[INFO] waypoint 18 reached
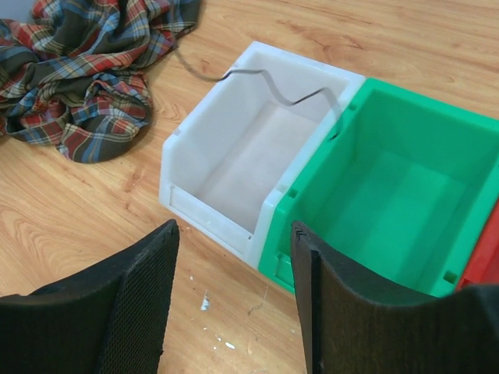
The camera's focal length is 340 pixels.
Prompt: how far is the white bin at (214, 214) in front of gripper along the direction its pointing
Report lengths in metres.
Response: 0.087 meters

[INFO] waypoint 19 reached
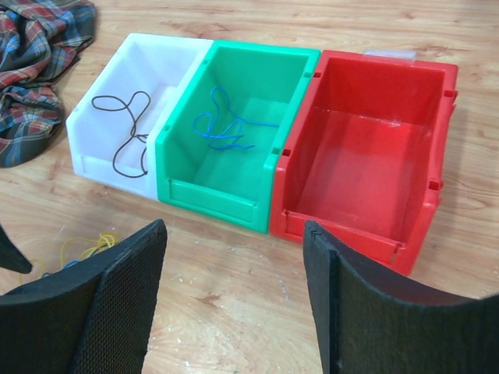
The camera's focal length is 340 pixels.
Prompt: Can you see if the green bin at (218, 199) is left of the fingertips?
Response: yes

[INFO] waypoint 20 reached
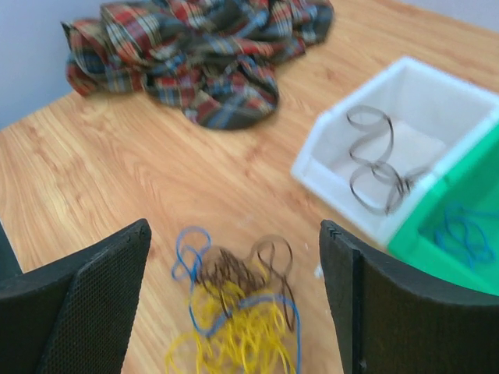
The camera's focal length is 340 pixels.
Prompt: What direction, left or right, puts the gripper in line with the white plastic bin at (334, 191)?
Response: right

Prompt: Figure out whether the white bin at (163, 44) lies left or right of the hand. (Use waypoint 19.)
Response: left

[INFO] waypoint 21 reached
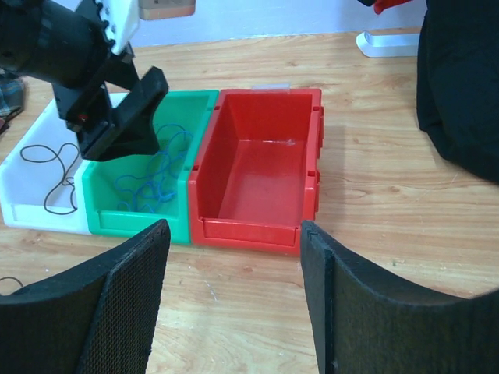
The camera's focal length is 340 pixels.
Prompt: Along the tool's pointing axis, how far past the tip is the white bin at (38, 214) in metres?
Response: 0.139 meters

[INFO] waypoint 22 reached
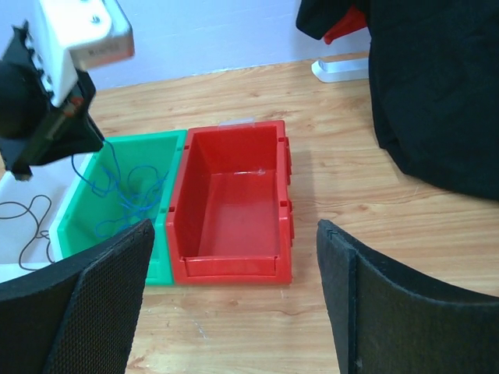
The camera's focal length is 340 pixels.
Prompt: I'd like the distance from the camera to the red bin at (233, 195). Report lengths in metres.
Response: 0.436 meters

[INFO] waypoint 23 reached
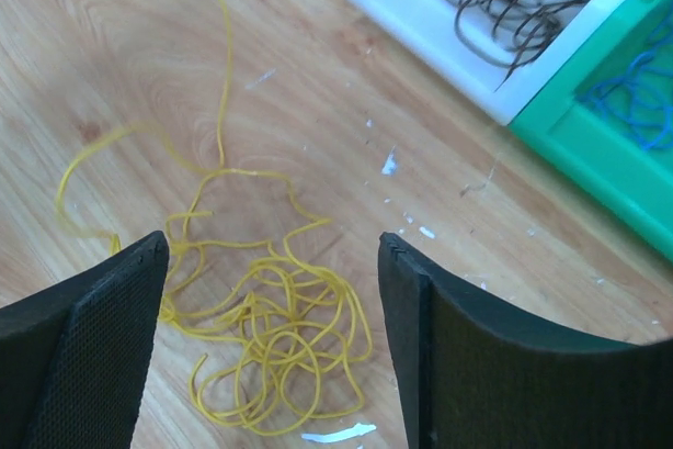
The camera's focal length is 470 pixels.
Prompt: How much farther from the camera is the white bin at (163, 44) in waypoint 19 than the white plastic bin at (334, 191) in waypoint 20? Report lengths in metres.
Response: 0.070 meters

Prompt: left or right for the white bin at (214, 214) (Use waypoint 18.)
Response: left

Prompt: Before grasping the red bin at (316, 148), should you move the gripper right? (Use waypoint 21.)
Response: yes

